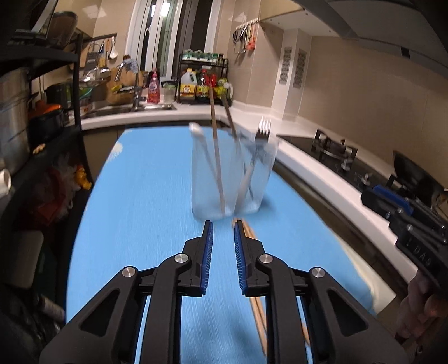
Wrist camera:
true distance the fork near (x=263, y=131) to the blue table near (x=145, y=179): 11.5 in
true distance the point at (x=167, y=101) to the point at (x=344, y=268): 57.8 in
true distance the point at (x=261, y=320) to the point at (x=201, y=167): 9.4 in
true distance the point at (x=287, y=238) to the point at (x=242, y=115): 34.3 in
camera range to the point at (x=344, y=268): 9.2 in
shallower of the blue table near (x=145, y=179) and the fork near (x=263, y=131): The fork
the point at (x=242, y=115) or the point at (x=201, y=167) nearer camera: The point at (x=201, y=167)
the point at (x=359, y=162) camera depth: 23.9 in
